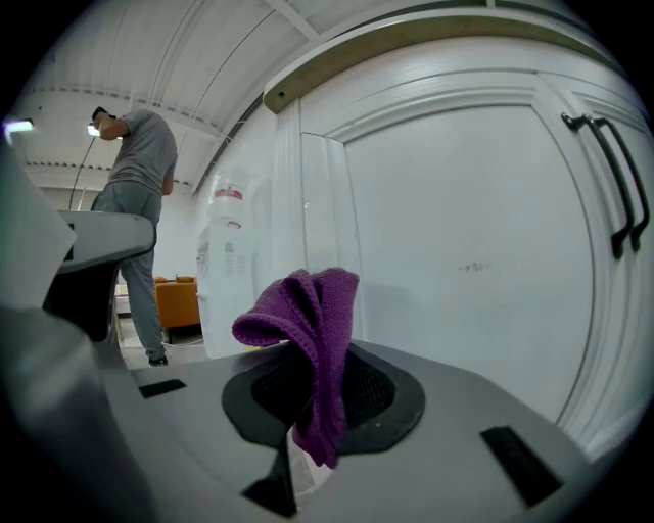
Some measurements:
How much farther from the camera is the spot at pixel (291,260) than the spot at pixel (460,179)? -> Close to 0.071 m.
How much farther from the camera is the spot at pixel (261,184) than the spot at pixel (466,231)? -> Close to 1.000 m.
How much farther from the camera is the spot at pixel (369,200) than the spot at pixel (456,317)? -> Close to 0.033 m.
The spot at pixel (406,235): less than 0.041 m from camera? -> No.
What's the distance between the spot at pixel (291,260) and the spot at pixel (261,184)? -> About 1.222 m, straight-line.
